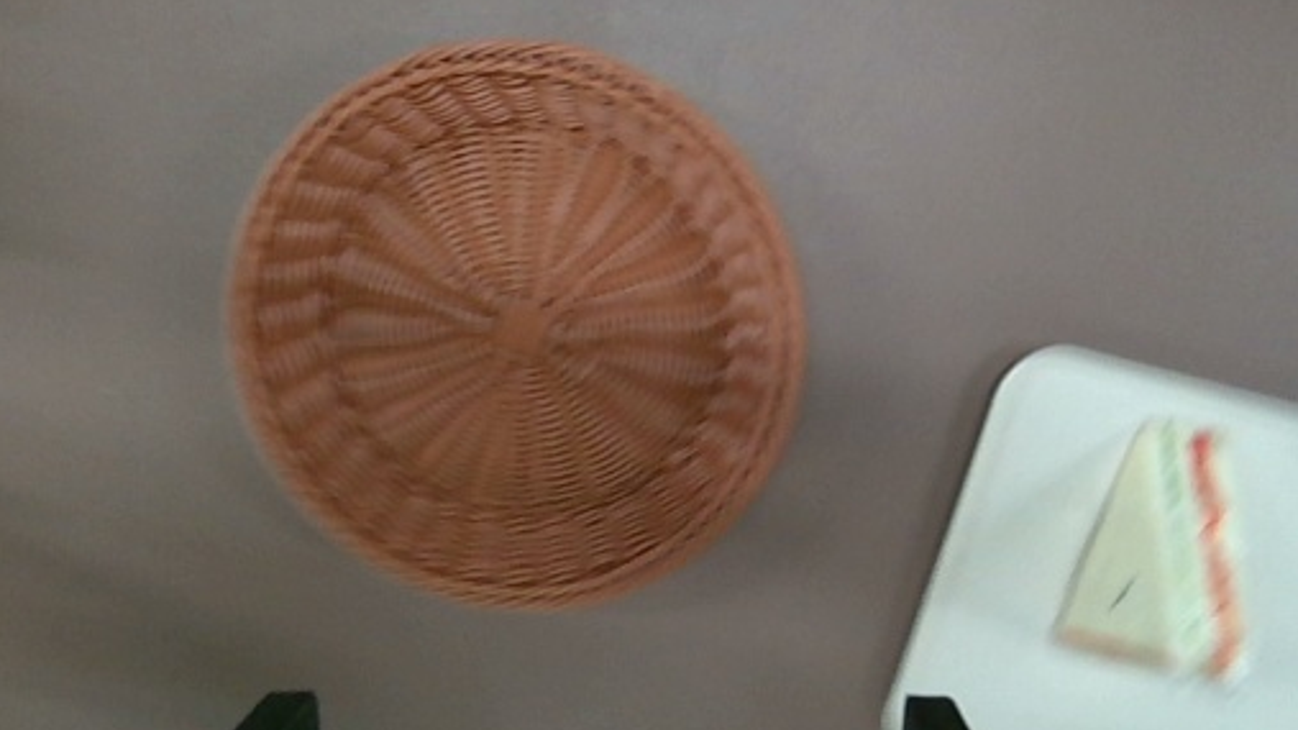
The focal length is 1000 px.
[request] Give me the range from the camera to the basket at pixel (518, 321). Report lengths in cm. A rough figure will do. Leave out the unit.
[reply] 54
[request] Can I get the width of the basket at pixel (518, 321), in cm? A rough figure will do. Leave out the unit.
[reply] 29
